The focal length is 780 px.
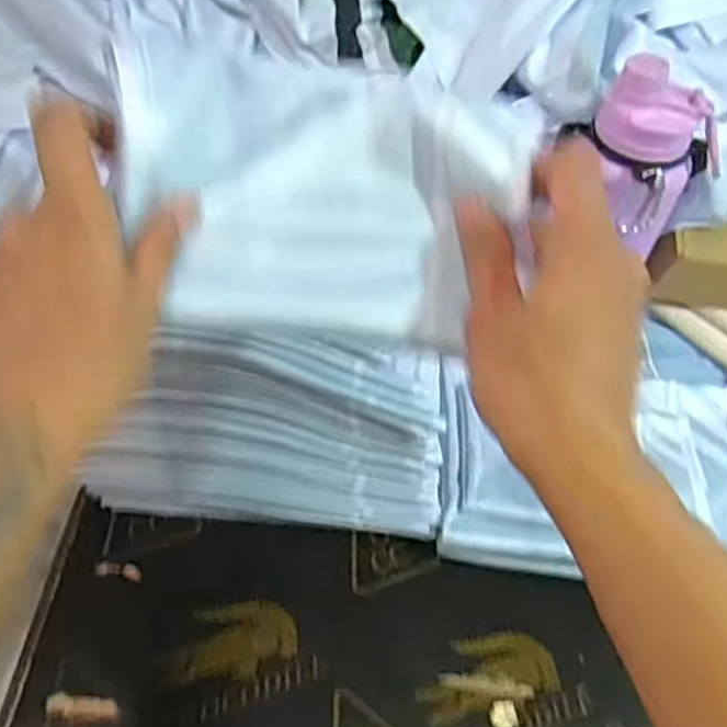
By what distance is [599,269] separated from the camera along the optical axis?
1.036 ft

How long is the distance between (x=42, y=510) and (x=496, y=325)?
187 millimetres

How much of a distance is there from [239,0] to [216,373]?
381mm

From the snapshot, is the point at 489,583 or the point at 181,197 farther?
the point at 489,583

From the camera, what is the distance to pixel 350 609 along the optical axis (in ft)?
1.978

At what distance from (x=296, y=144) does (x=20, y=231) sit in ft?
0.436

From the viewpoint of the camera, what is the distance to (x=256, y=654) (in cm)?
56.7

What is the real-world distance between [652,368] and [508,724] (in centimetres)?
38.5

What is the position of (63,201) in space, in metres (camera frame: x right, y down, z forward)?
(-0.114, -0.061, 0.292)

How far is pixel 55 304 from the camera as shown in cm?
28.2

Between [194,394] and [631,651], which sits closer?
[631,651]

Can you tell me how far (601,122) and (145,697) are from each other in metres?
0.534

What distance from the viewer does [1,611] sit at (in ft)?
0.820

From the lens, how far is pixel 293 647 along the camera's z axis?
57.5 cm

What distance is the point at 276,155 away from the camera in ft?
1.182

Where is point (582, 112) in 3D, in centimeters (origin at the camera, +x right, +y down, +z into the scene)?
(17.5, -20.1, 64.3)

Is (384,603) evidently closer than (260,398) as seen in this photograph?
No

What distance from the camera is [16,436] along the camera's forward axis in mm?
266

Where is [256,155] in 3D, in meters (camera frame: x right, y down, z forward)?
(-0.049, -0.095, 0.358)

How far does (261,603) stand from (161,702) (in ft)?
0.331

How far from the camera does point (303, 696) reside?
0.552m

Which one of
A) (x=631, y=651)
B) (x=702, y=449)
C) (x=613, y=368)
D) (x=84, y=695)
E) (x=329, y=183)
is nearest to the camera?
(x=631, y=651)

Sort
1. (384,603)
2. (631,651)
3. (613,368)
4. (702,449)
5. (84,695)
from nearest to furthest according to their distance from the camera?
(631,651)
(613,368)
(84,695)
(384,603)
(702,449)
